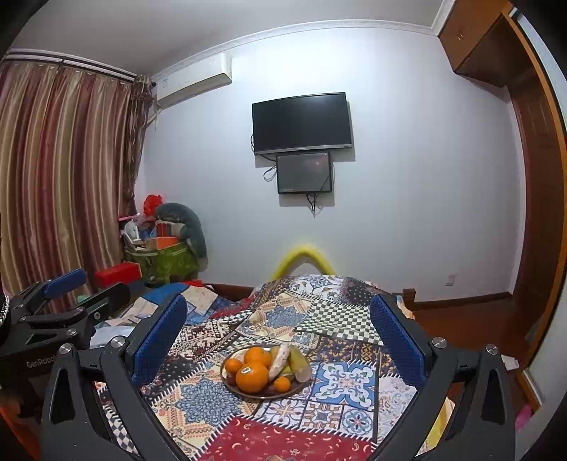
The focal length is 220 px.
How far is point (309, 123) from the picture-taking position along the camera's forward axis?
141.8 cm

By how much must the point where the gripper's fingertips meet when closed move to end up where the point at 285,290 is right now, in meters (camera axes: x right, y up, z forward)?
(0.031, -0.163, 0.645)

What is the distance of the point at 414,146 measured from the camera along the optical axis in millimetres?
1287

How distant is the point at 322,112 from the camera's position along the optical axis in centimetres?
137.7

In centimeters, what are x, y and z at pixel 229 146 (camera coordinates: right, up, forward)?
(-39.0, 73.7, 168.8)

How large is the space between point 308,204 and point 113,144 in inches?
74.79

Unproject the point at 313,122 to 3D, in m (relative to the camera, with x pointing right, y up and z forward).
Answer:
(0.258, 0.803, 1.412)

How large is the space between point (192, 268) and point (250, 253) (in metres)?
0.57

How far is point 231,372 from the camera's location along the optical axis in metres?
0.38

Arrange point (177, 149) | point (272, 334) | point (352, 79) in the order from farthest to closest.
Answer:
point (177, 149), point (352, 79), point (272, 334)

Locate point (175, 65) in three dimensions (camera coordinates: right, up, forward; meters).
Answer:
(-1.087, 1.811, 1.631)

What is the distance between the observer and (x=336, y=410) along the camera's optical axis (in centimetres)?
28.5

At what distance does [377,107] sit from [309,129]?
56.4 centimetres

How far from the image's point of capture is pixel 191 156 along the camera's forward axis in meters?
1.80

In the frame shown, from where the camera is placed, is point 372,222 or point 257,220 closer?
point 372,222

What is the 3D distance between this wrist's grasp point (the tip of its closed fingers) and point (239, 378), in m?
0.32

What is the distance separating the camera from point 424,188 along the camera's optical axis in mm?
1327

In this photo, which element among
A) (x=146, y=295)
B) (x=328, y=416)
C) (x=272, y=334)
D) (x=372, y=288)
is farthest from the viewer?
(x=146, y=295)

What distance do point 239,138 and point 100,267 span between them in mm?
1649

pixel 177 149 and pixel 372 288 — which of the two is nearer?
pixel 372 288

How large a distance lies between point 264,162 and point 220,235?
28.36 inches

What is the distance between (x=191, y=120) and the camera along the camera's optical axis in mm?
1745

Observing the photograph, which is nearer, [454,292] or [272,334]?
[272,334]

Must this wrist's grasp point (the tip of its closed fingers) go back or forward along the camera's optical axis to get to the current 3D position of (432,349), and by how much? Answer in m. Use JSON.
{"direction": "back", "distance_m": 0.067}

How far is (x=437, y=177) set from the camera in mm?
1277

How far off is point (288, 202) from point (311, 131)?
0.56 m

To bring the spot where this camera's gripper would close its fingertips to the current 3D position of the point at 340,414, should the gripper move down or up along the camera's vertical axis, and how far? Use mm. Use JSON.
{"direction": "down", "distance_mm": 274}
